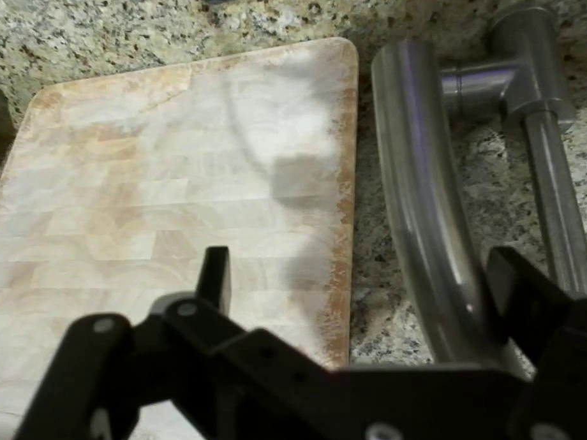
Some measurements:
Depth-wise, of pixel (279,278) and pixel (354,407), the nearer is pixel (354,407).
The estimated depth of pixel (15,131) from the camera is 607 millimetres.
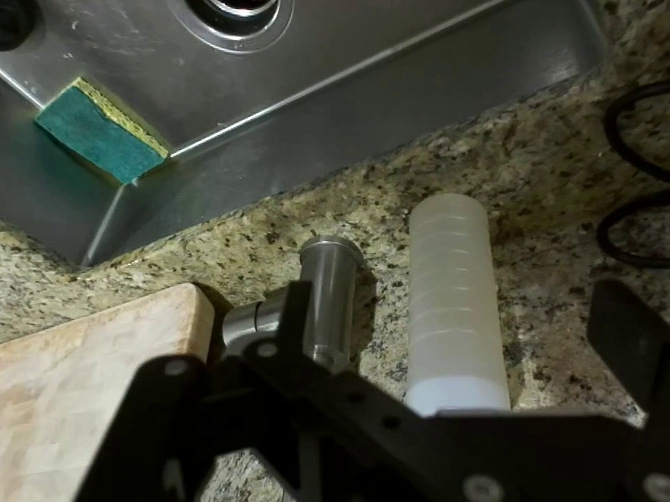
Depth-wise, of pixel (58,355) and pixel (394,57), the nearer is pixel (394,57).
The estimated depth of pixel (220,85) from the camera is 539 millimetres.
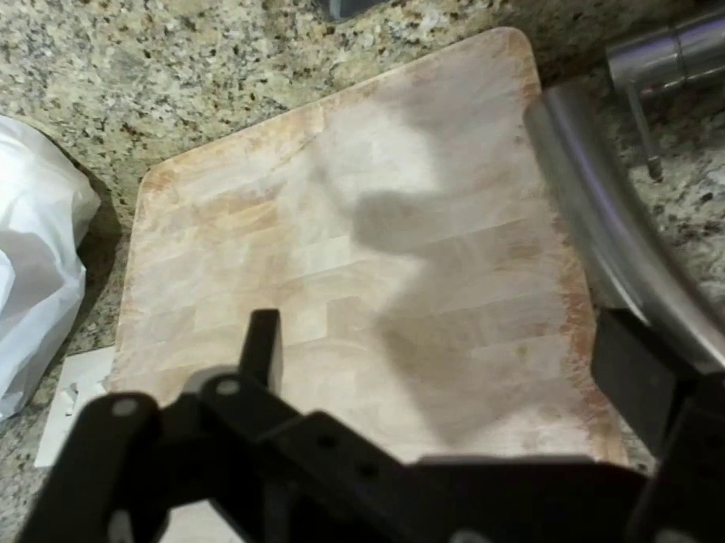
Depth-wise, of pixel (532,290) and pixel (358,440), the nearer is pixel (358,440).
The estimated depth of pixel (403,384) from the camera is 353 millimetres.
